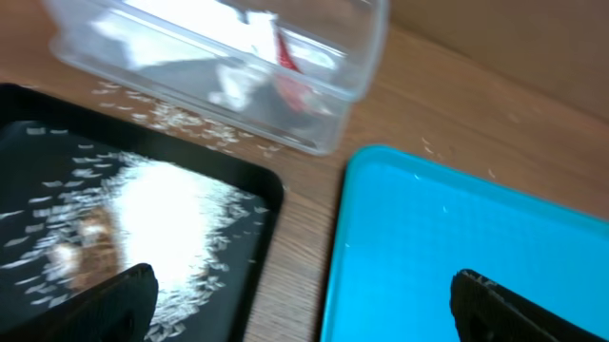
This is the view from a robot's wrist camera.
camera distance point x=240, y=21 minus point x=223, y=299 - 17 cm
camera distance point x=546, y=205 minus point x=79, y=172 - 12 cm
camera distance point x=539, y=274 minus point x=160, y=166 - 6 cm
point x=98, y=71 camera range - 33 cm
